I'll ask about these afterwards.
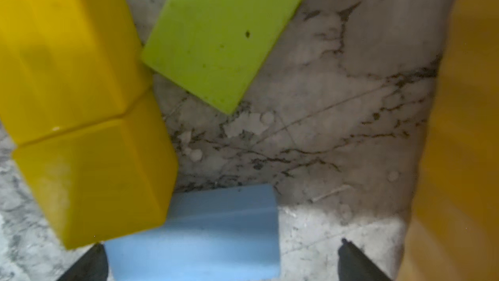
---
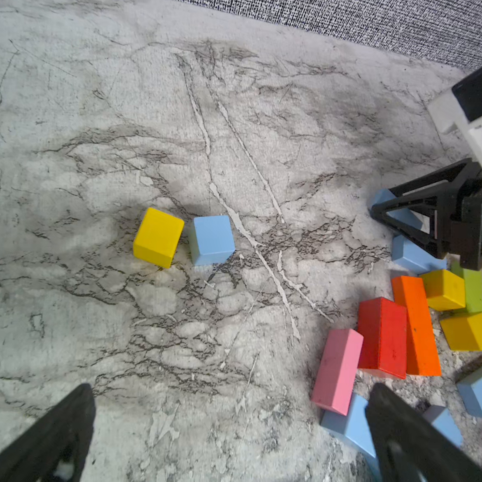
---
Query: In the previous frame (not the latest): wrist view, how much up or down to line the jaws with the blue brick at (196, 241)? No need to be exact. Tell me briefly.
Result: 0.01 meters up in the wrist view.
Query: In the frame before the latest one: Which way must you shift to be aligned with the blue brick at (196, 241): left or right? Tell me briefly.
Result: Hmm, left.
